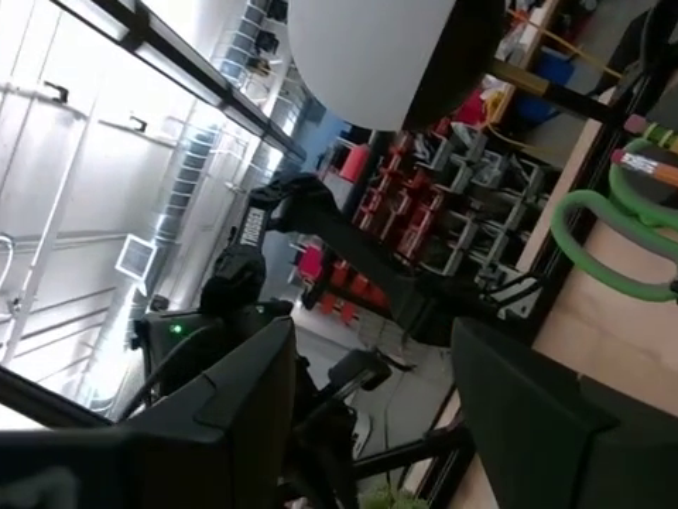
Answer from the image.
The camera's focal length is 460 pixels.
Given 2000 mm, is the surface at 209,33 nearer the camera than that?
No.
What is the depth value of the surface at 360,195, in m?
2.226 m.
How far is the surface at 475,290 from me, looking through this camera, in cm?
60.3 cm.
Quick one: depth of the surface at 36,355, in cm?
355.8 cm.
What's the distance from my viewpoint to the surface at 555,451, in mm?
66 mm.
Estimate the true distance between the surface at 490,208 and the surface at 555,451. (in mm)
2214 mm.
